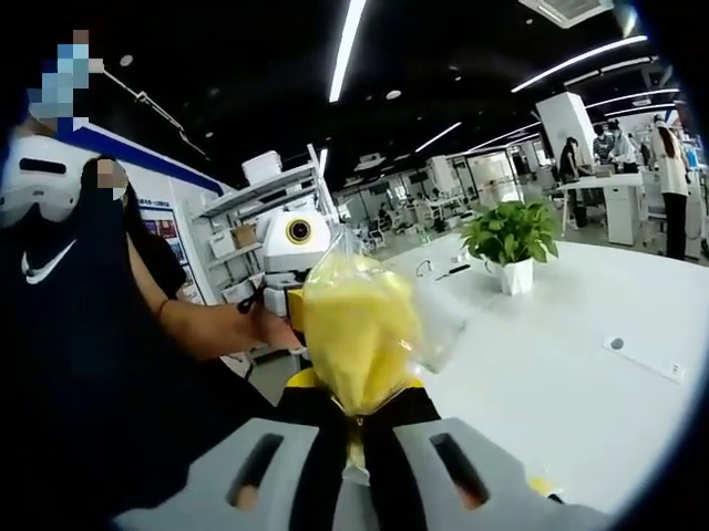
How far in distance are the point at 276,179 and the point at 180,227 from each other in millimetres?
1138

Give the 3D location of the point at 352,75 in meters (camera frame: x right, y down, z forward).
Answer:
(-0.037, -2.193, 2.102)

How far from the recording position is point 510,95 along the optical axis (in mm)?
2804

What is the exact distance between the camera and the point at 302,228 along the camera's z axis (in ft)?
0.766

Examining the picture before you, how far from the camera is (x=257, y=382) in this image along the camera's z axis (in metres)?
2.047

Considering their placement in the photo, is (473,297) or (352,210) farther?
(352,210)

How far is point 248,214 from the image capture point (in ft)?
10.762

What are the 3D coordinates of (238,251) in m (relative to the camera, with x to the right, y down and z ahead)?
(-1.162, -0.102, 2.112)

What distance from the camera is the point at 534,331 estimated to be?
0.469 m

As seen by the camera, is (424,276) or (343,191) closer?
(424,276)

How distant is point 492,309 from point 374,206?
5.168m

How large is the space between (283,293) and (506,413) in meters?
0.454

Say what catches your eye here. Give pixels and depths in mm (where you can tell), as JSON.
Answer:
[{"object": "small round fitting", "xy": [615, 344]}, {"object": "potted plant", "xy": [510, 238], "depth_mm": 561}, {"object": "white table", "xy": [576, 387]}]

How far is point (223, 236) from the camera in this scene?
6.837ft

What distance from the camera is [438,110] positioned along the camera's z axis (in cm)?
346.8

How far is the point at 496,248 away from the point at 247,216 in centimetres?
349.9

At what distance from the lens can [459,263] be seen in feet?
3.774

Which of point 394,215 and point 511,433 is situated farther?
point 394,215
